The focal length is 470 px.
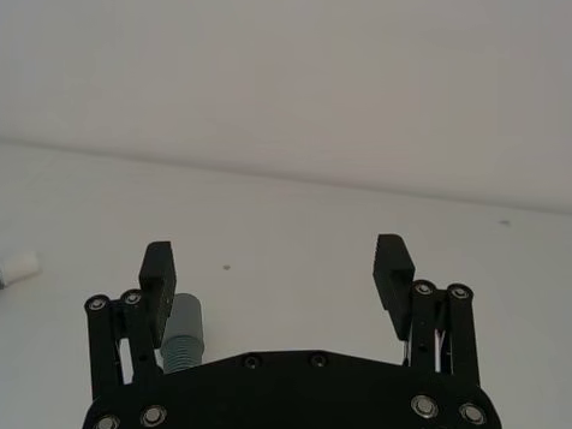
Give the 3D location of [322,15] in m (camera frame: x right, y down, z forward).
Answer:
(0.030, -0.166, 0.387)

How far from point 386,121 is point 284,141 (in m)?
0.099

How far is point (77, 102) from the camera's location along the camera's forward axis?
48.2cm

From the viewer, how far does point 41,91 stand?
1.579ft

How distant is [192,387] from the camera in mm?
109

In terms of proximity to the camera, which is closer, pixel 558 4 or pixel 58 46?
pixel 558 4

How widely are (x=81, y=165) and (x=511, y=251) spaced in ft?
1.365

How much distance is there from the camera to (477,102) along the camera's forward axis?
1.343 ft

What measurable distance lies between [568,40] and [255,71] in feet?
0.831

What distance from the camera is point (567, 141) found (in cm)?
41.7

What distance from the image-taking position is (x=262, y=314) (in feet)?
1.111

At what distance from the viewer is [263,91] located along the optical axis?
1.439 ft

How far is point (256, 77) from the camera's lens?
1.415 ft

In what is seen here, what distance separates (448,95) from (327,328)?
0.227 meters

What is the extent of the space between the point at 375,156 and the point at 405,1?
14.3 centimetres

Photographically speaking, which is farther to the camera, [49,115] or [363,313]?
[49,115]

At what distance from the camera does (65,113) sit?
0.492 m

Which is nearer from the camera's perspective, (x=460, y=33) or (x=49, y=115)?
(x=460, y=33)

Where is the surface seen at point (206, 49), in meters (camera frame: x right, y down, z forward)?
(-0.074, -0.152, 0.424)

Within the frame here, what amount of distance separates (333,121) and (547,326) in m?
0.238

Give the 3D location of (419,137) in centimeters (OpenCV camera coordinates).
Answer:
(12.2, -7.1, 43.9)
